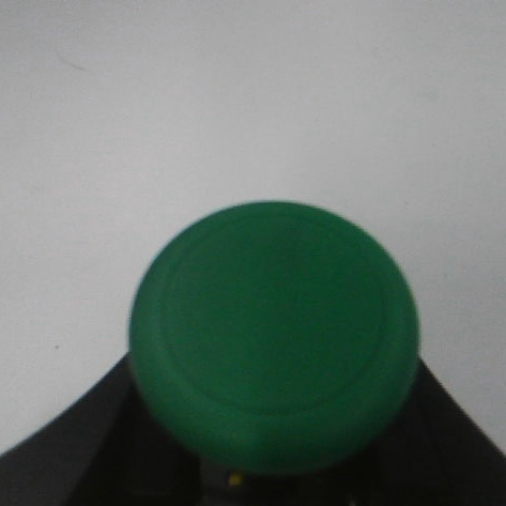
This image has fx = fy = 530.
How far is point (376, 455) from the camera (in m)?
0.08
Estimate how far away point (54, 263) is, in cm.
16.9
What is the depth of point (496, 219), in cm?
18.3
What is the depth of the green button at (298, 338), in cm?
7.4
